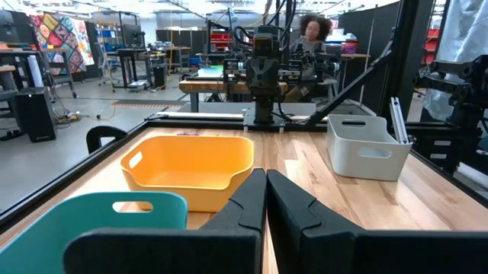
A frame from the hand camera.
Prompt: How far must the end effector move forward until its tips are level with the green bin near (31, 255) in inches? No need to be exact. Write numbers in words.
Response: three inches

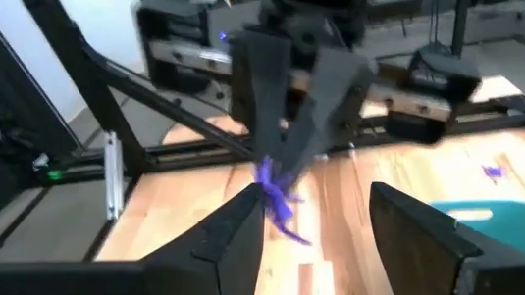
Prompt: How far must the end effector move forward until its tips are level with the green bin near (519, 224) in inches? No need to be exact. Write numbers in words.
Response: seven inches

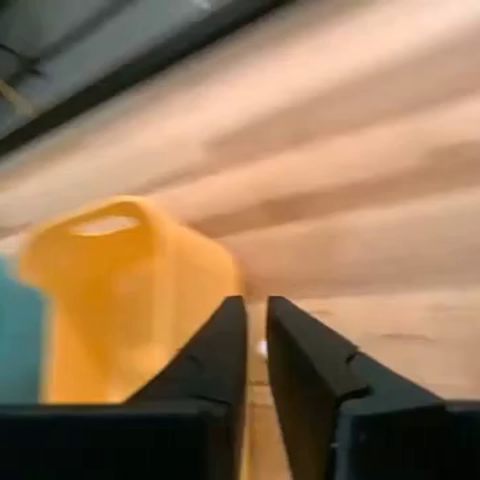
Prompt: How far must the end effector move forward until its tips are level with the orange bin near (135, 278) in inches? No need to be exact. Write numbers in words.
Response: seven inches

